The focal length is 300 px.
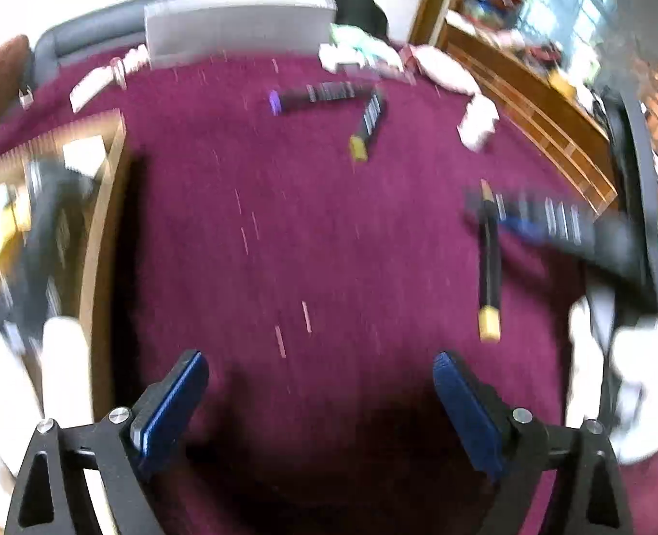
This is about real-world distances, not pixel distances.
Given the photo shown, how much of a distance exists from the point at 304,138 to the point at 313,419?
0.233 metres

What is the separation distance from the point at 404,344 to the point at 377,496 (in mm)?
88

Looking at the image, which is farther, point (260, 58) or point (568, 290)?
point (260, 58)

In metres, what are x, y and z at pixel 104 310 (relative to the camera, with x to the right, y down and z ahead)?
(-0.119, 0.022, 0.123)

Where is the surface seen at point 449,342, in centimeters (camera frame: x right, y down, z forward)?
(7.6, 4.7, 17.1)

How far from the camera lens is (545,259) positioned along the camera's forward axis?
9.34 inches

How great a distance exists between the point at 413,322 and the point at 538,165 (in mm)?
378

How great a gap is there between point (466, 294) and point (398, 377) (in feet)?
0.273

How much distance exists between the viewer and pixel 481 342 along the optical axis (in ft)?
0.573

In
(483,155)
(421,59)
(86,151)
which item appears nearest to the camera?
(86,151)

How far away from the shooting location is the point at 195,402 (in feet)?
0.309

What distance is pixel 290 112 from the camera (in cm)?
28.2

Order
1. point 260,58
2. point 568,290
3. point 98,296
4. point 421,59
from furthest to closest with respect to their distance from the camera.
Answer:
1. point 421,59
2. point 260,58
3. point 568,290
4. point 98,296

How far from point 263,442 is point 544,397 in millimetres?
193

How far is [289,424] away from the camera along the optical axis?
13.0 cm

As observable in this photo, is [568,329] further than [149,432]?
Yes

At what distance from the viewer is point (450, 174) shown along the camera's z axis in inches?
10.77

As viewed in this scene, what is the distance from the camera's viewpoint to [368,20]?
1076mm

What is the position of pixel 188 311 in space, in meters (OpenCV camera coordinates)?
(-0.078, 0.025, 0.151)

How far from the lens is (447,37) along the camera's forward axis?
990 mm

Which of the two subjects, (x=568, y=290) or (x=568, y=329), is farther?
(x=568, y=290)

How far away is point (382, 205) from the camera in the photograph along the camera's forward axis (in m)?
0.226

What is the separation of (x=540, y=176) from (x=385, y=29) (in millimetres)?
1388
